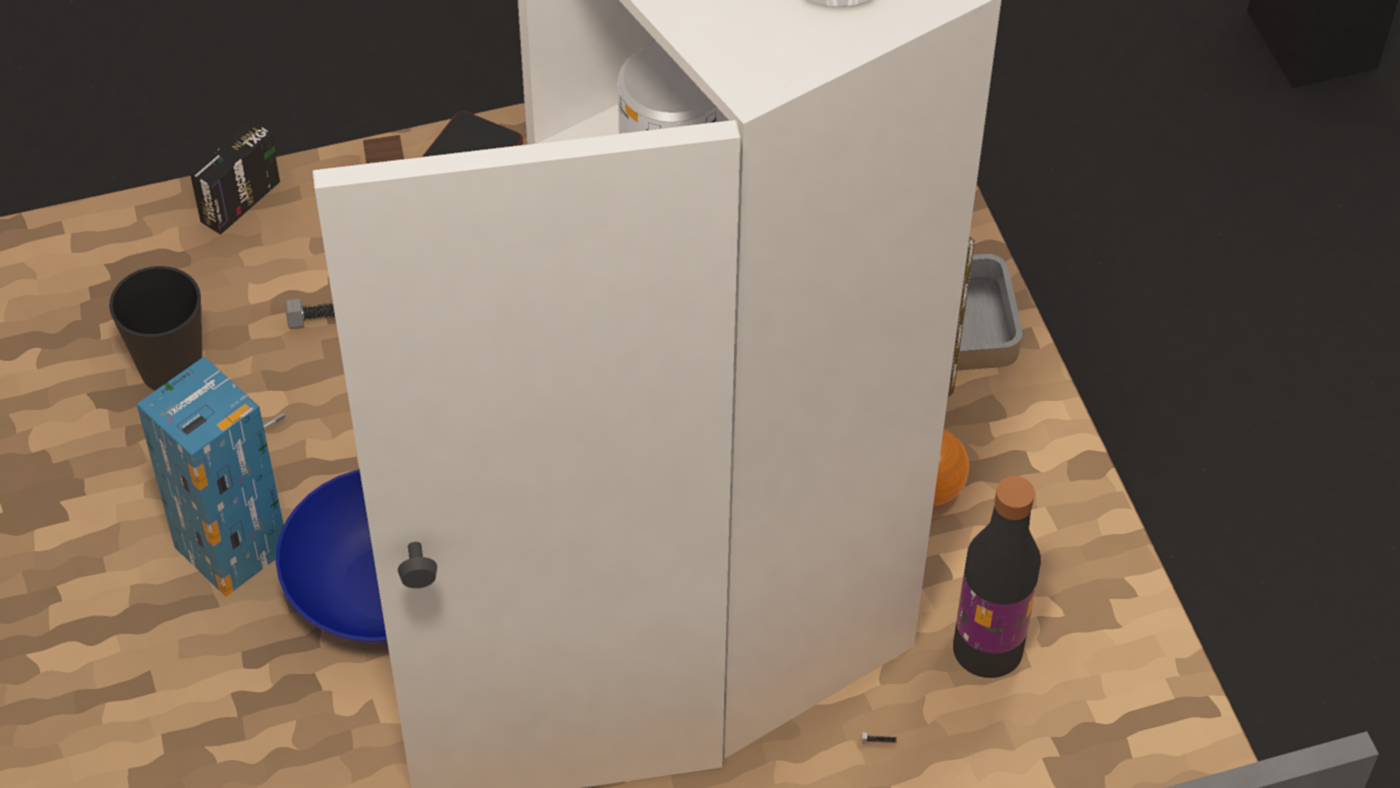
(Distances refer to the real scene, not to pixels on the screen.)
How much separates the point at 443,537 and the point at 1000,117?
2078 millimetres

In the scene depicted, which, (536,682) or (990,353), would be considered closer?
(536,682)

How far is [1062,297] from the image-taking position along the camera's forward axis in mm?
3623

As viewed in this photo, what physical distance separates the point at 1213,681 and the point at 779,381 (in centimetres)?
62.0

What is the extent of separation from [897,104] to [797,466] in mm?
349

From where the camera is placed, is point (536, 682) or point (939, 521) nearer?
point (536, 682)

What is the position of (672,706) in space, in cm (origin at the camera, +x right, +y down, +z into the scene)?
(-2.2, 24.5, 212.7)

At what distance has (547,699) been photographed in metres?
2.087

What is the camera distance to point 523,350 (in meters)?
1.737

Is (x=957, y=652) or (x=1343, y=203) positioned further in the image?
(x=1343, y=203)

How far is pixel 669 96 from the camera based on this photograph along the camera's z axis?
182.0 cm

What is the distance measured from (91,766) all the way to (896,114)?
3.081 feet

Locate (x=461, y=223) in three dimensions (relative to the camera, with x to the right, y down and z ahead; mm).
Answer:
(-143, -102, 1629)

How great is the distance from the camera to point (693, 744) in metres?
2.181

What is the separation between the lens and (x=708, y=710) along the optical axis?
2142mm

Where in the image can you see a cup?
[159,321]

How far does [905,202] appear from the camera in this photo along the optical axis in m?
1.784

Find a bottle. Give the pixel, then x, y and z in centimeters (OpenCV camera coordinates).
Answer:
(999, 585), at (23.9, 15.3, 216.4)

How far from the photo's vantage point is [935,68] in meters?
1.694
